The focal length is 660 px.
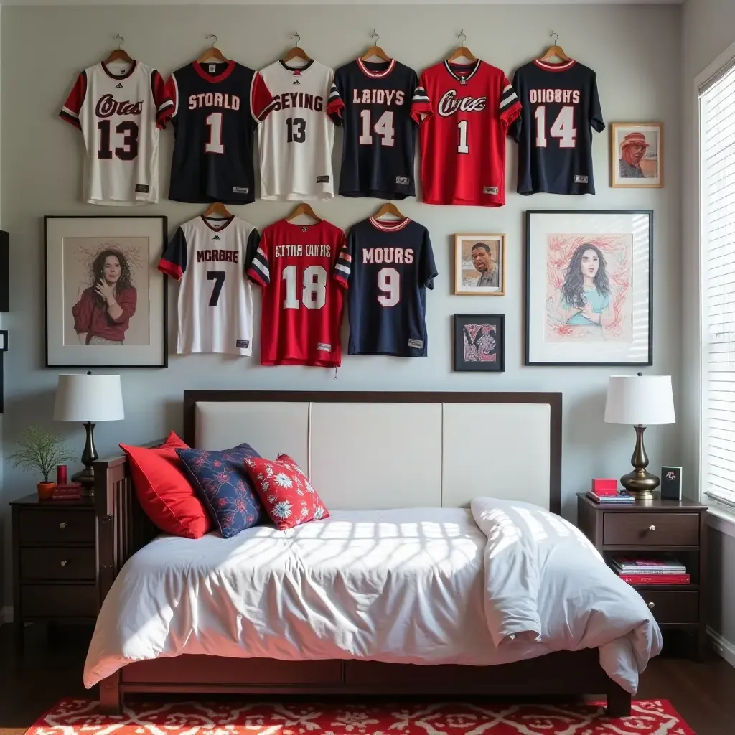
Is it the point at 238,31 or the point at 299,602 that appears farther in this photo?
the point at 238,31

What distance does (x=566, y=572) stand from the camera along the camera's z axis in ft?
7.44

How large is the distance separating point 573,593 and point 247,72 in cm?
277

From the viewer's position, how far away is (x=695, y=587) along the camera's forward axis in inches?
111

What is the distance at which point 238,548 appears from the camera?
2.38 meters

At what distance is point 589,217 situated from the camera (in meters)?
3.27

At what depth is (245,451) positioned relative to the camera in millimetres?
2979

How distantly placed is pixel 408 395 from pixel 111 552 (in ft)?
4.92

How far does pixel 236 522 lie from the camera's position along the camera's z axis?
2.55 m

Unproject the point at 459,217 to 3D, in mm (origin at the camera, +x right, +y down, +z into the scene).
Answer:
(462, -749, 3285)

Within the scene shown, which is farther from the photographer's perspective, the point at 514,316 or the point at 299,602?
the point at 514,316

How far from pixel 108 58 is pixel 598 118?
245 centimetres

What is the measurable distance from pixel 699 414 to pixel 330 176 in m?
2.10

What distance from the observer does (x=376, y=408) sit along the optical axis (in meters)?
3.19

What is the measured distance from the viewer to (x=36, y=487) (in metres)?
3.24

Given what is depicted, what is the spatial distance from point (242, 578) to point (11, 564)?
172 centimetres

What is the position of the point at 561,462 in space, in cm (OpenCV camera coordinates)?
(96, 47, 326)

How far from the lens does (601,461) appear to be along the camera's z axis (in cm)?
328

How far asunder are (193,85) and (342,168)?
2.77 ft

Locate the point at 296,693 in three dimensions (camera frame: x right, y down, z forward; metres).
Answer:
(-0.26, 1.16, 2.34)

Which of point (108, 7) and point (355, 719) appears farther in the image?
point (108, 7)
